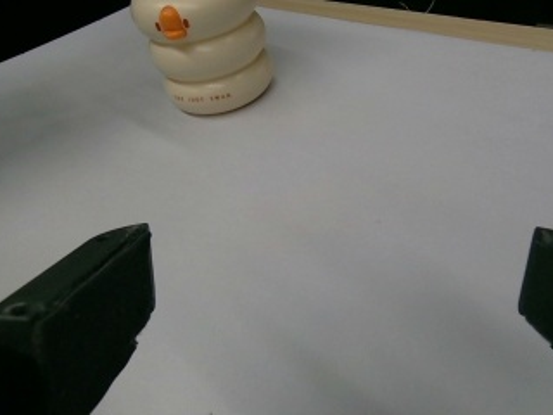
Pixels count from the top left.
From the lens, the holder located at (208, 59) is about 30.2 cm away.
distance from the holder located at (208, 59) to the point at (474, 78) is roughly 22.1 cm
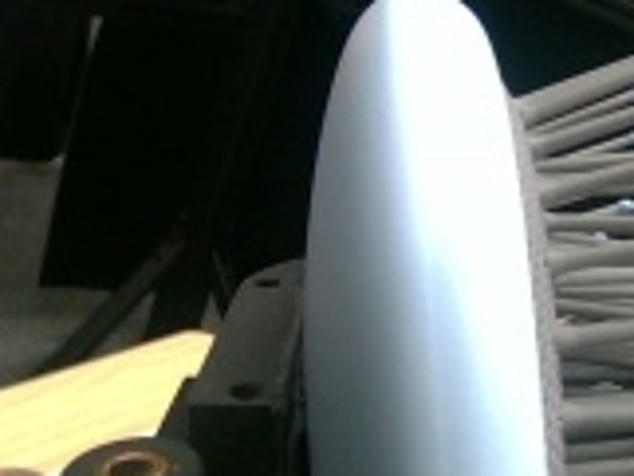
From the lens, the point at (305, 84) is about 157.2 cm away.
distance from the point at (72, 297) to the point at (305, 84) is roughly 75.3 cm
